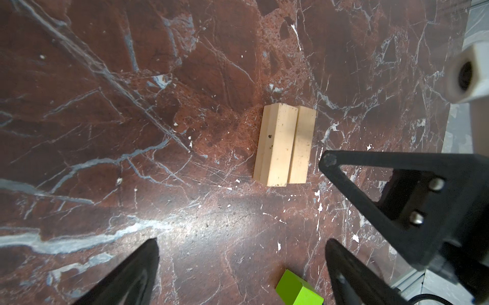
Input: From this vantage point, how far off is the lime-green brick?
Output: 21.1 cm
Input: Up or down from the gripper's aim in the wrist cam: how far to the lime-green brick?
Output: down by 15.1 cm
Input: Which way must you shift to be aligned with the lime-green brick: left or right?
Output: right
